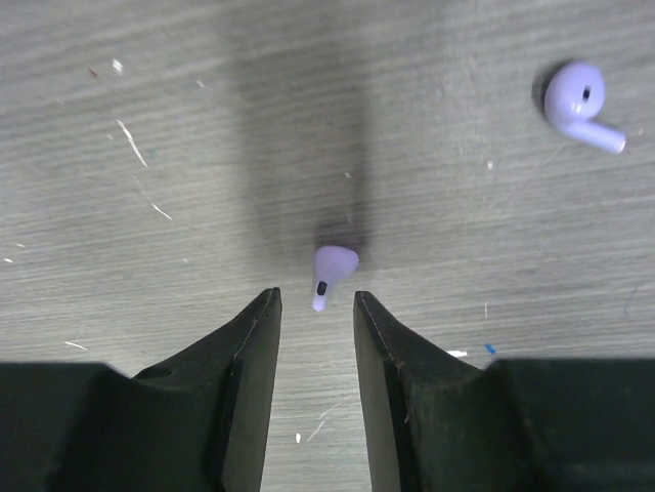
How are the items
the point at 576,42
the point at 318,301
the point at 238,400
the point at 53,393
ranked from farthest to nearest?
the point at 318,301
the point at 576,42
the point at 238,400
the point at 53,393

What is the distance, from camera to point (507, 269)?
6.08 inches

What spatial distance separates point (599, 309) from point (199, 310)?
16.7 centimetres

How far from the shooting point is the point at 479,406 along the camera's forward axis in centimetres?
3.8

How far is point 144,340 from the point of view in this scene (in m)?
0.19

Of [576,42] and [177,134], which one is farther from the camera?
[177,134]

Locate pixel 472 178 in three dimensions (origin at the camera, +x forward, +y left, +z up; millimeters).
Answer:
(137, -51, 24)

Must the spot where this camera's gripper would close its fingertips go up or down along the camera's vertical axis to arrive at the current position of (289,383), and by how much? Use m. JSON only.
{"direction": "down", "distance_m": 0.048}

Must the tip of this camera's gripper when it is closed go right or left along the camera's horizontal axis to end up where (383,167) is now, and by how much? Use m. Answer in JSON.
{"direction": "right", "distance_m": 0.023}

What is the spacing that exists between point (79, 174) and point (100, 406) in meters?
0.14

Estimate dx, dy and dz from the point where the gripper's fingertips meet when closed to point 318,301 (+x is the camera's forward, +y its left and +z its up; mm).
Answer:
(8, -1, -2)

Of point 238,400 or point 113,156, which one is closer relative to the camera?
point 238,400

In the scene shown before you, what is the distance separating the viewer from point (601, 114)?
123 mm

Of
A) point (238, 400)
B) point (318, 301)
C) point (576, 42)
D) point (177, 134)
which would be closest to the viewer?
point (238, 400)

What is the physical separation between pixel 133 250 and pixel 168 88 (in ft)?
0.22

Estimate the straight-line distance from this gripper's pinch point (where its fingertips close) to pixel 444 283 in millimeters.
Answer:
52

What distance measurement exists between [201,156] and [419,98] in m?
0.07

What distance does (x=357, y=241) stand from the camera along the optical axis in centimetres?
15.3

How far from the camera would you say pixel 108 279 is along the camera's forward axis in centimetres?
17.1

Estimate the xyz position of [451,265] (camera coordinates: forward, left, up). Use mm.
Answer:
(155, -50, -6)

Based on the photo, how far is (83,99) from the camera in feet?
0.43

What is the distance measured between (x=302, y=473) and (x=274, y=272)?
0.15 metres

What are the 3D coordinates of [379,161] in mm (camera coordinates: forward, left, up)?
(136, -19, 30)

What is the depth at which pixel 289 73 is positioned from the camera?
12.3cm

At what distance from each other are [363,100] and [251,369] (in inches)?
3.41

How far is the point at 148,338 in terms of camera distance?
0.618 ft

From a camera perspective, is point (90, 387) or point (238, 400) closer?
point (90, 387)
